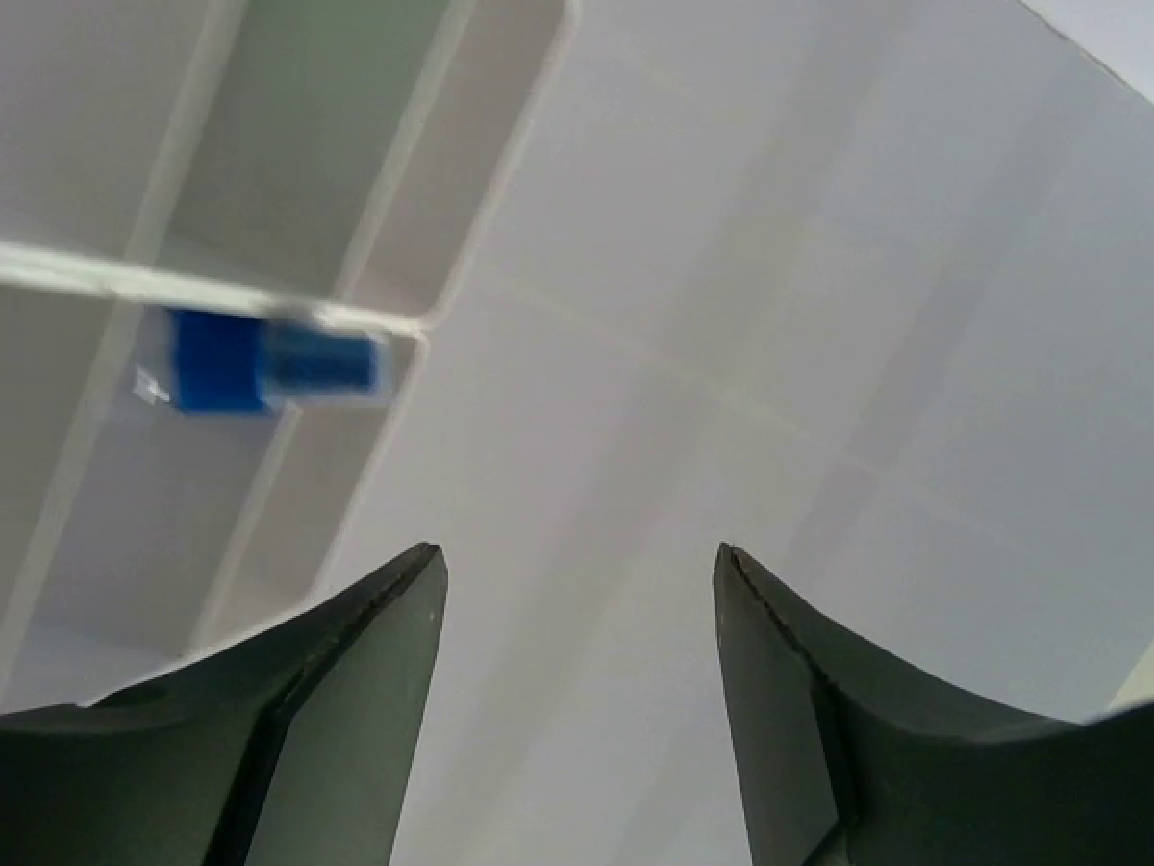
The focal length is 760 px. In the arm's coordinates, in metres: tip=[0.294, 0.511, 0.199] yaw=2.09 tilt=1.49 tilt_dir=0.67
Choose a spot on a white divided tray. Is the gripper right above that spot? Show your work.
White divided tray: at (302, 149)
Spot straight below the gripper: (97, 386)
Gap right in the picture ≈ 0.026 m
Gap up in the picture ≈ -0.060 m (as if seen from straight overhead; perspective puts the point's pixel above the landing spot)
Picture right, in the arm's axes = (cos(yaw), sin(yaw)) = (cos(2.09), sin(2.09)) = (-0.496, 0.868)
Picture up, in the arm's axes = (-sin(yaw), cos(yaw)) = (-0.868, -0.496)
Move = gap right · picture right + gap up · picture up = 0.026 · (-0.496, 0.868) + (-0.060) · (-0.868, -0.496) = (0.039, 0.052) m
Target = tip + move = (0.294, 0.511) + (0.039, 0.052) = (0.333, 0.563) m
Length of the move = √(0.039² + 0.052²) = 0.065 m
Lined up (within 0.02 m)? 0.065 ≥ 0.02, so no
